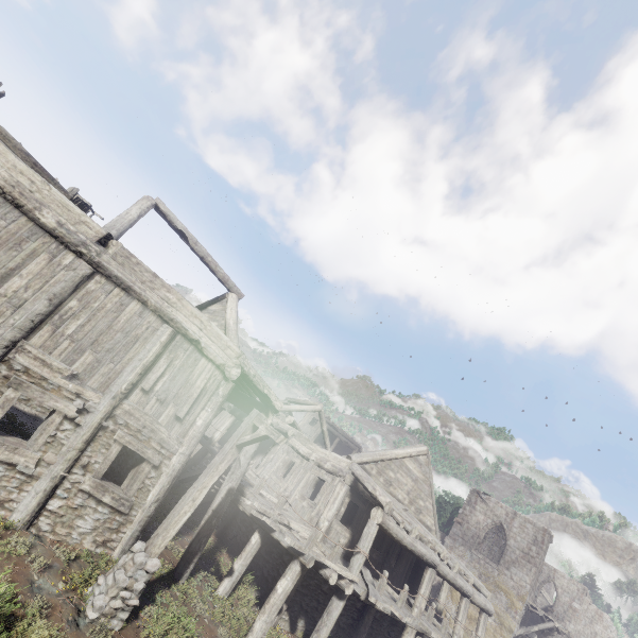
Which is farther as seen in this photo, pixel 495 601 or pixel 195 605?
pixel 495 601

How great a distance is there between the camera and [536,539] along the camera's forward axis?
24944mm

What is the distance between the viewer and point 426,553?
13.3 meters

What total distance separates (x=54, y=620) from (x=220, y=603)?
17.0ft

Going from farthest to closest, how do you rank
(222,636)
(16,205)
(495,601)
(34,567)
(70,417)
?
(495,601), (222,636), (70,417), (16,205), (34,567)

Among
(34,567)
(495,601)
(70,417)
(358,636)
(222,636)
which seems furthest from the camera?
(495,601)

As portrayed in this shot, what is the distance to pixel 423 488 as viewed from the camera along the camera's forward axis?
56.2ft

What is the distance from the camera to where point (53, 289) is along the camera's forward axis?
7.39m

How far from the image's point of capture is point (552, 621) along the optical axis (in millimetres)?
23458

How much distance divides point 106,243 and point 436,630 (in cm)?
1894

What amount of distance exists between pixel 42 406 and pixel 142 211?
10212 millimetres

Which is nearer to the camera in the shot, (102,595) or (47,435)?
(102,595)

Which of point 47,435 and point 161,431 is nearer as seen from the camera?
point 47,435

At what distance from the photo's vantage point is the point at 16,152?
720 centimetres

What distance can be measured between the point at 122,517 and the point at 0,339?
5.08 m

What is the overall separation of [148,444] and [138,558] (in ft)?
8.79

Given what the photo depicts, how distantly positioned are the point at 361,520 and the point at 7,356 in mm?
13477

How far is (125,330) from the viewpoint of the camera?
841cm

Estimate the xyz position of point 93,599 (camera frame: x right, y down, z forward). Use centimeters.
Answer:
(-430, 537, 645)

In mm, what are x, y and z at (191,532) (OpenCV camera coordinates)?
(-5133, 8625, 13617)

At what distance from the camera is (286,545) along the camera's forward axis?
1019cm

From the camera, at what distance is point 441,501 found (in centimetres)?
3562

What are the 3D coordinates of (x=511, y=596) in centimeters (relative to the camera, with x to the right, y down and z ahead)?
(1351, 1953, 2353)
